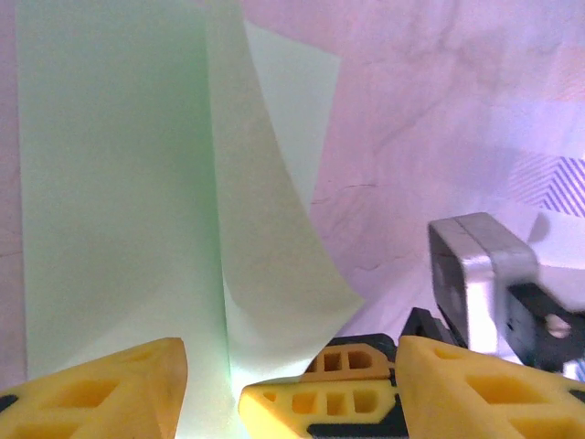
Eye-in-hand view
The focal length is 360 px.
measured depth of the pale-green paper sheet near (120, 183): 0.09 meters
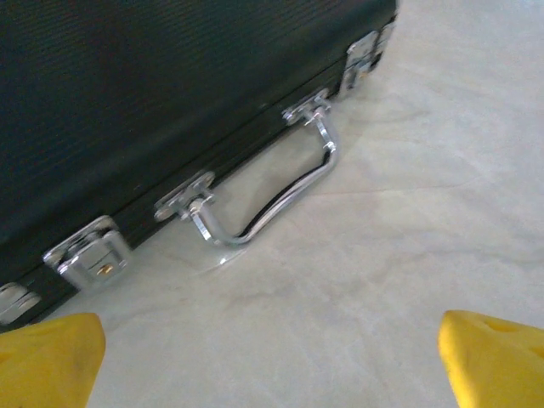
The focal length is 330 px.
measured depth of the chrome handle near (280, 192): 0.19 meters
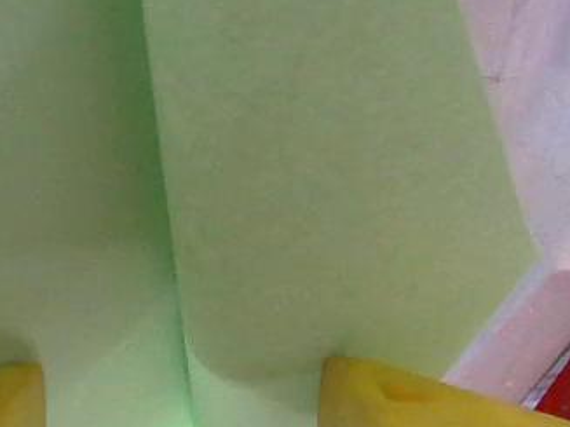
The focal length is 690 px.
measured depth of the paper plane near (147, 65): 0.08 meters
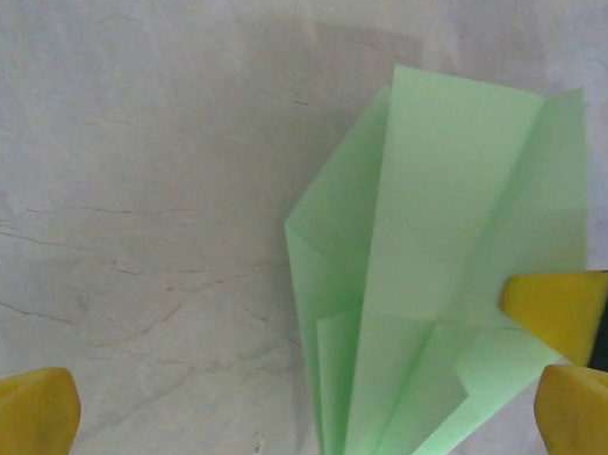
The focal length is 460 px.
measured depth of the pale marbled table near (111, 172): 0.17 meters
